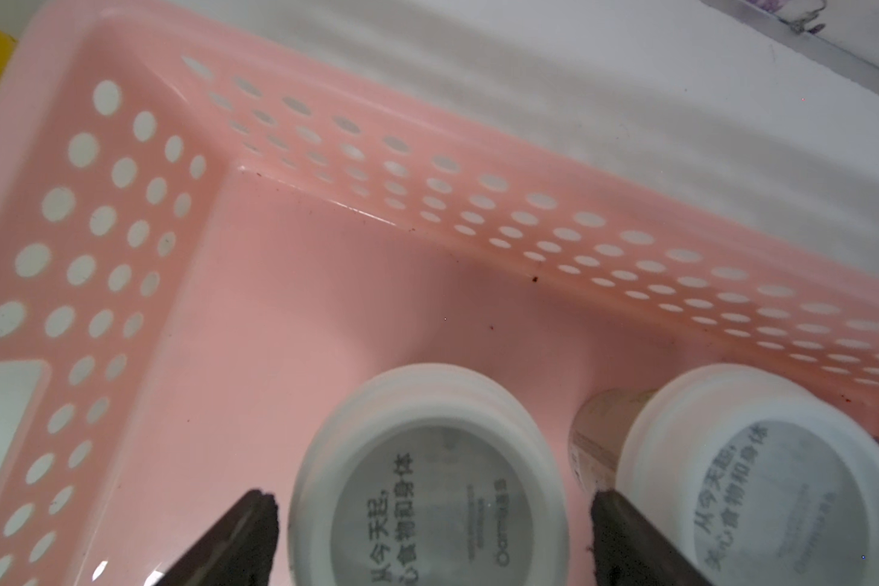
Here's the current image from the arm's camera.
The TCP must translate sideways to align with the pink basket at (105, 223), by 9.9 centimetres left.
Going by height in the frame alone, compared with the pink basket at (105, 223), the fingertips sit lower.
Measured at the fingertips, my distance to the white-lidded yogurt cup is 0.5 centimetres.
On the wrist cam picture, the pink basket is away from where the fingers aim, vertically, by 4.7 centimetres up.
